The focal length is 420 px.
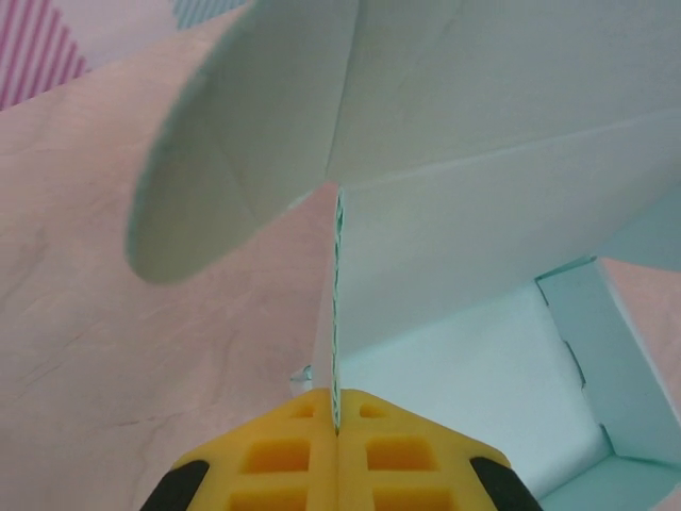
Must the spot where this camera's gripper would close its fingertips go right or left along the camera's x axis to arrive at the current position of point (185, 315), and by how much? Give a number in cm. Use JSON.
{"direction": "left", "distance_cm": 8.6}

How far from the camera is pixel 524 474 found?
0.201 metres

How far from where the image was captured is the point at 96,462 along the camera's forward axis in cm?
20.0

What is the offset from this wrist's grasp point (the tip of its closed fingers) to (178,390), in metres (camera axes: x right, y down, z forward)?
(-0.083, 0.035, 0.126)

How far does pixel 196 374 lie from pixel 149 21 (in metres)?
0.306

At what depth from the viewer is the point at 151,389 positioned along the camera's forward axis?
0.218 m

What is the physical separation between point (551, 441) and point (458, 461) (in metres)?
0.183

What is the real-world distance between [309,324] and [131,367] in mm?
98

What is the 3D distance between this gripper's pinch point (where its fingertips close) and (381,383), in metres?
0.116

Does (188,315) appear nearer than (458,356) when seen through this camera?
No

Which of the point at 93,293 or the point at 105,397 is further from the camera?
the point at 93,293

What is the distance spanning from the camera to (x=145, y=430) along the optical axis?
0.208 m

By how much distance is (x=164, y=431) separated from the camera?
0.209 m

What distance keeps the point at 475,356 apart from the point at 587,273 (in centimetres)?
7.1

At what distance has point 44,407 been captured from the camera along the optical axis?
0.690 ft

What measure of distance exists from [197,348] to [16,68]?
0.845ft

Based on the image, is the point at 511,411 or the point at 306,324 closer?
the point at 511,411

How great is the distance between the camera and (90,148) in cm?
29.5

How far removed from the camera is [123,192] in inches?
10.98

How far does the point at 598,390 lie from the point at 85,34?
42.4 cm

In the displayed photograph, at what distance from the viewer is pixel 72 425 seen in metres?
0.207

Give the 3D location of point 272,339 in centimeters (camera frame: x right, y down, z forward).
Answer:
(-3.5, 4.6, 23.6)

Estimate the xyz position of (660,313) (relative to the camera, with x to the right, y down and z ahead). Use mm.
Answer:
(205, 36, 260)

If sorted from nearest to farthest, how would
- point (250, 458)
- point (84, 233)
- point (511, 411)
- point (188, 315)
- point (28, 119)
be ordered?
point (250, 458) → point (511, 411) → point (188, 315) → point (84, 233) → point (28, 119)

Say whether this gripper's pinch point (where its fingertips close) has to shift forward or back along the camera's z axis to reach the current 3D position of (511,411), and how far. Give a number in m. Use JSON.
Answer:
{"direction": "forward", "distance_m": 0.117}

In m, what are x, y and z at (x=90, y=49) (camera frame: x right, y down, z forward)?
(-0.196, -0.167, 0.333)

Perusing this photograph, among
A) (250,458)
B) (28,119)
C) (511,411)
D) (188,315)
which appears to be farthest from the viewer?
(28,119)
